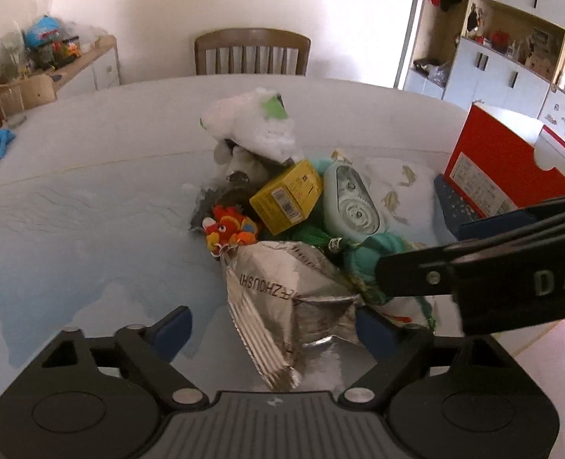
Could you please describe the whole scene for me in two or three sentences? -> A pile of small mixed items, including a crumpled silvery wrapper, a yellow item with a barcode and a white crumpled bag, sits on a pale table. Black gripper parts fill the bottom and right of the view, and part of a red box shows at the right edge. Behind the table are a wooden chair and some cabinets with clutter on them.
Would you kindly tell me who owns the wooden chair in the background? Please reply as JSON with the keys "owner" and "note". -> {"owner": null, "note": "The photo doesn't show who owns the chair, so I can't tell."}
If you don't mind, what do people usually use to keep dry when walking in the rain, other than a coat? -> An umbrella.
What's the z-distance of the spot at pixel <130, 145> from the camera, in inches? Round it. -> 12
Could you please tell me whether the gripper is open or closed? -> It looks open.
